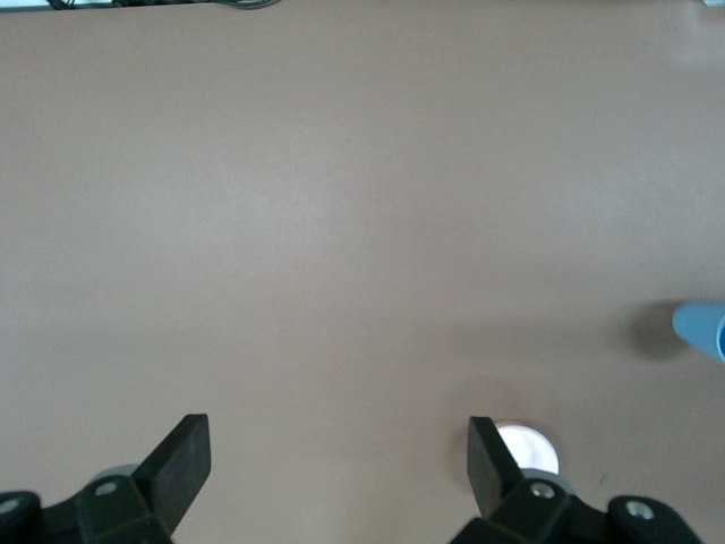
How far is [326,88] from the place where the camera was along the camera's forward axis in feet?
1.989

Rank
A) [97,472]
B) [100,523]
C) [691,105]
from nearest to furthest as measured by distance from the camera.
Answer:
1. [100,523]
2. [691,105]
3. [97,472]

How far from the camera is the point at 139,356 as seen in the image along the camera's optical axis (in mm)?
667

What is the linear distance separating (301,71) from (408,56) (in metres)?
0.148

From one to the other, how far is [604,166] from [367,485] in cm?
56.2

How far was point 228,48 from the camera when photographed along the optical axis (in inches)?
24.15

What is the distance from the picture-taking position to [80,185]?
2.137 ft

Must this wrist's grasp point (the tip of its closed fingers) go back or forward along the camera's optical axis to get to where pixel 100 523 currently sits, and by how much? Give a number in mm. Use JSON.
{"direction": "back", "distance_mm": 73}

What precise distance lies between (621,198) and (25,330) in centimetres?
90.1

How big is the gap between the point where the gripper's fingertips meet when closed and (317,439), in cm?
52.4

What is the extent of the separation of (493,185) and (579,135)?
0.129 m

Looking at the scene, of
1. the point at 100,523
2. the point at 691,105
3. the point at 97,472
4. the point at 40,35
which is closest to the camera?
the point at 100,523

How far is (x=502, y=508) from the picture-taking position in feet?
0.323

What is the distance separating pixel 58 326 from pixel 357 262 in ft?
1.569

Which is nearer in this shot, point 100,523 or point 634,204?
point 100,523

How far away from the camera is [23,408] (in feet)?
2.274

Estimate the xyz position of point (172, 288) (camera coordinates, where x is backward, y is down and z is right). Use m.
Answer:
(-0.653, 0.017, -0.288)

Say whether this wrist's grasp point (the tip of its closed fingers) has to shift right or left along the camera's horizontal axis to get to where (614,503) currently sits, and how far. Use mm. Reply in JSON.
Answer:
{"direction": "right", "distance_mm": 67}

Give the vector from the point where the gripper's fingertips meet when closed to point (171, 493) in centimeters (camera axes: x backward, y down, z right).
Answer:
(4.1, -0.1, -4.5)

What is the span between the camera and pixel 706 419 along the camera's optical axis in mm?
600

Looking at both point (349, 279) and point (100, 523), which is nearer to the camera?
point (100, 523)

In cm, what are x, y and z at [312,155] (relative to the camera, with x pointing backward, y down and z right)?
(-61.6, -17.0, -7.6)

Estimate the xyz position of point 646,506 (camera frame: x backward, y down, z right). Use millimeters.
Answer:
(-95, 50, 61)

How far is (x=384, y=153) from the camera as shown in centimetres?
60.7

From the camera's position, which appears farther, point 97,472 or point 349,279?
point 97,472

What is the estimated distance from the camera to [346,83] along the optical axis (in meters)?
0.603

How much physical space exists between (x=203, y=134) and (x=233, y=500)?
55.3 cm
